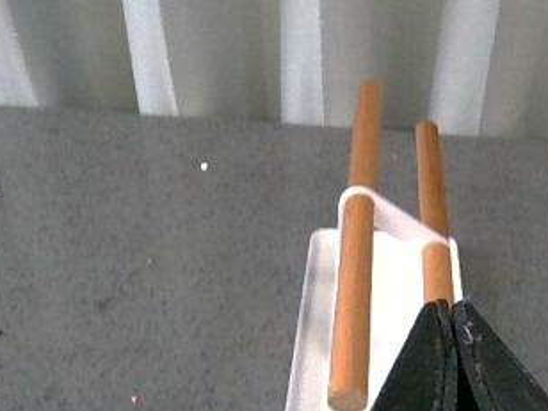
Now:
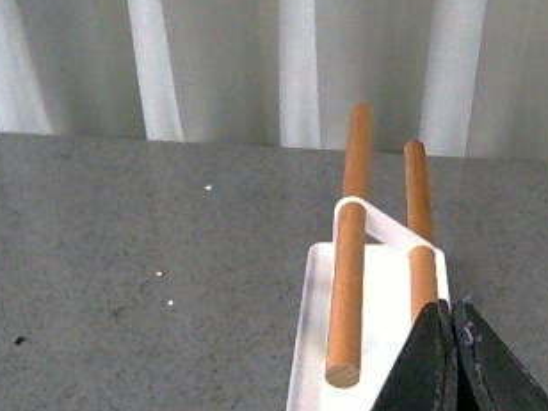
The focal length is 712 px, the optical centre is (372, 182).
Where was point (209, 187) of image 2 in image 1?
[204, 166]
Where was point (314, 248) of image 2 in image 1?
[316, 235]
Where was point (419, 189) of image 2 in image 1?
[431, 176]
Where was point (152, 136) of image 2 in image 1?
[144, 109]
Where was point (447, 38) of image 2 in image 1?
[462, 8]
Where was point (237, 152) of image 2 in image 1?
[235, 128]
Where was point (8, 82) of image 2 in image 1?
out of view
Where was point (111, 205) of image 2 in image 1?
[99, 185]
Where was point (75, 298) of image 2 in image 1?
[58, 287]
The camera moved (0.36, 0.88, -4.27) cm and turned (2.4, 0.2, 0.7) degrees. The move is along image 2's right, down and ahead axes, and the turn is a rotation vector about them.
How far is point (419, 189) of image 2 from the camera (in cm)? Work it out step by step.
In image 1: (431, 176)
Lens distortion: small
Without the rotation = (431, 176) rotated by (-2.4, -0.2, -0.7) degrees = (429, 205)
Shift in y = 205 − 189 = 16 px
Pixels from centre = 205 − 182 = 23 px
Depth = (focal length × move down − pixels from centre × move ahead) / shift = (712 × 0.88 − 23 × (-4.27)) / 16 = (626.56 − (-98.21)) / 16 = 724.77 / 16 = 45.3 cm
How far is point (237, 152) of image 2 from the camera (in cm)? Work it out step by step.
In image 1: (235, 128)
Lens distortion: small
Without the rotation = (235, 128) rotated by (-2.4, -0.2, -0.7) degrees = (232, 160)
Shift in y = 160 − 152 = 8 px, too small to triangulate
Estimated depth ≈ 71.6 cm
